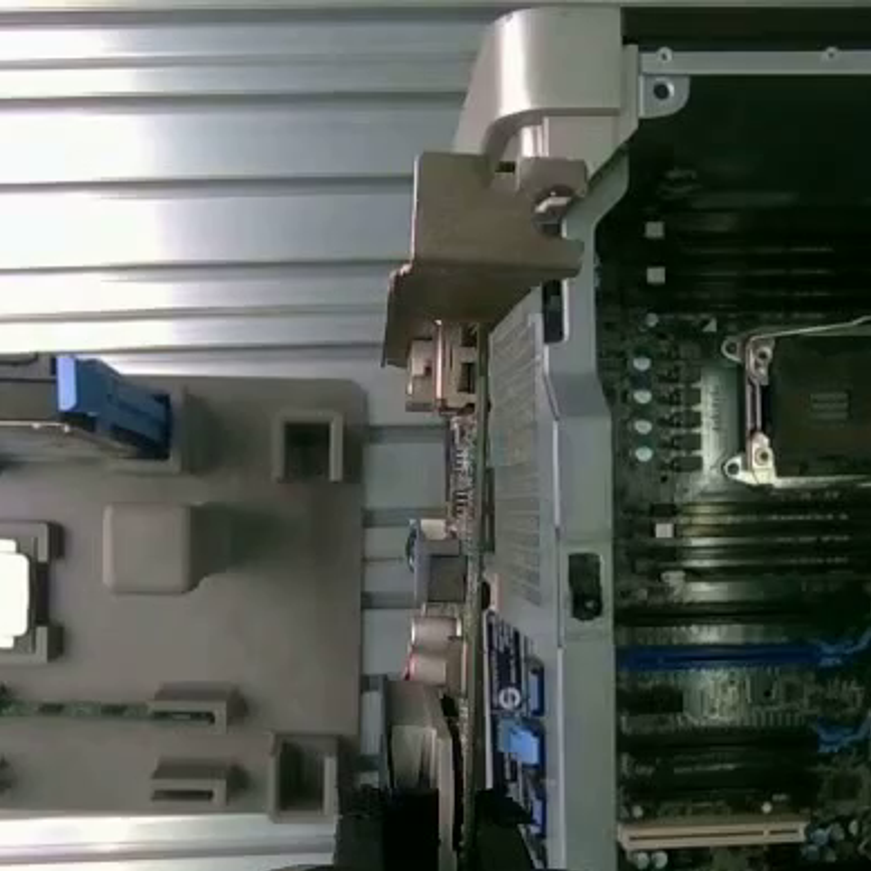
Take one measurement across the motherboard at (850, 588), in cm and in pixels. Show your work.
Actual size: about 30.8 cm
Edge pixels: (850, 213), (850, 867)
Apparent size = 867 - 213 = 654 px
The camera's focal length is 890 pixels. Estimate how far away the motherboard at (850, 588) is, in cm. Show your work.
Distance from the camera = focal length * actual size / apparent size = 890 * 30.8 / 654 = 41.9 cm
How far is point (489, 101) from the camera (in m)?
0.266
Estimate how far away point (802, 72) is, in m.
0.258
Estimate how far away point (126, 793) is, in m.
0.418
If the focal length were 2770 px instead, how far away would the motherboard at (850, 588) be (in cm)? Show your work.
Distance from the camera = focal length * actual size / apparent size = 2770 * 30.8 / 654 = 130.5 cm
